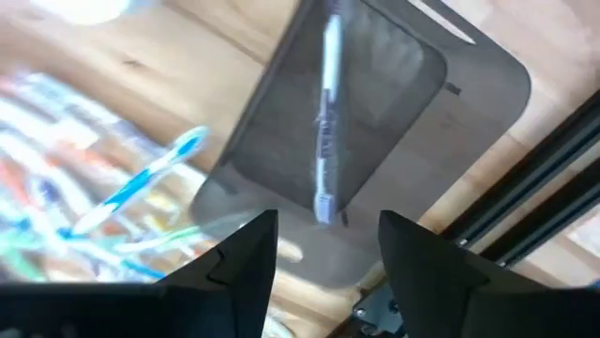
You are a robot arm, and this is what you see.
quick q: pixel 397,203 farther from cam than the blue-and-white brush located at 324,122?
Yes.
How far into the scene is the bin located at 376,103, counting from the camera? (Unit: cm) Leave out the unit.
24.5
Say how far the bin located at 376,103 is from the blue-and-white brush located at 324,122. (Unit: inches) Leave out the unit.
1.7
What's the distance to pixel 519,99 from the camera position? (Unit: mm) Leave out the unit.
242
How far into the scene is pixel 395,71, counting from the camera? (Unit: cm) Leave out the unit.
23.3
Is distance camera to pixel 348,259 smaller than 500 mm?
Yes.
